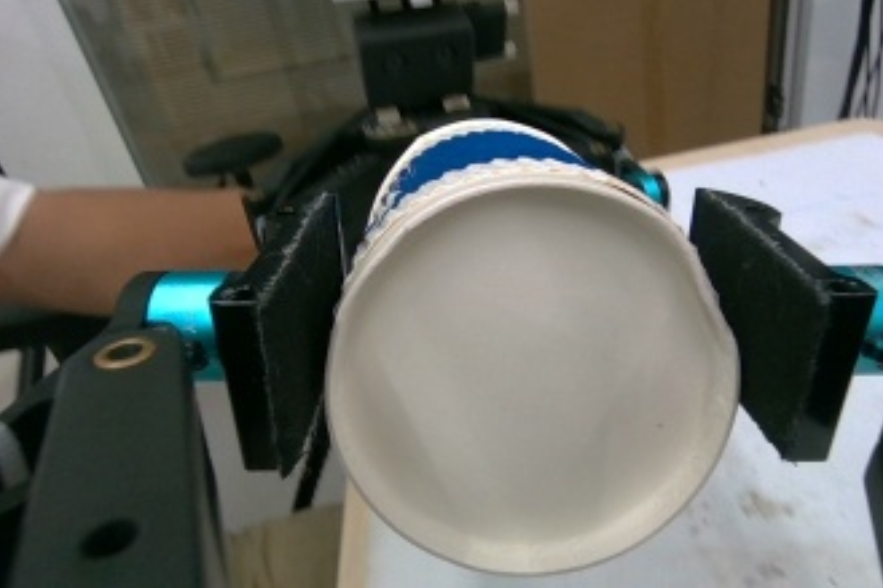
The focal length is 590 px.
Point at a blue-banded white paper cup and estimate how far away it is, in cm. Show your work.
Position in the image: (535, 355)
Opposite edges: (345, 293), (727, 428)
Span in pixels = sqrt((727 - 345)^2 + (428 - 293)^2) = 405 px
Physical span: about 6.0 cm
Depth = focal length * physical span / span in pixels = 590 * 6.0 / 405 = 8.7 cm
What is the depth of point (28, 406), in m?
0.069
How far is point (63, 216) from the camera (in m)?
0.388
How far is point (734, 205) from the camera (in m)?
0.098
